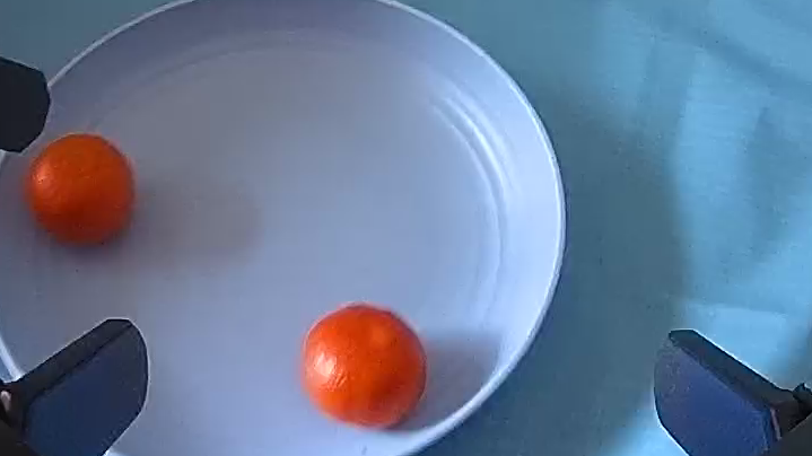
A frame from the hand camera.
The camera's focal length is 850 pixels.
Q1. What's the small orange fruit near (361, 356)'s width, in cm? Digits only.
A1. 3.5

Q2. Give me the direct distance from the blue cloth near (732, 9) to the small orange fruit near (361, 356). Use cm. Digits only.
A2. 23.7

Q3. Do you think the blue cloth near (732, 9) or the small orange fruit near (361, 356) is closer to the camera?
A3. small orange fruit

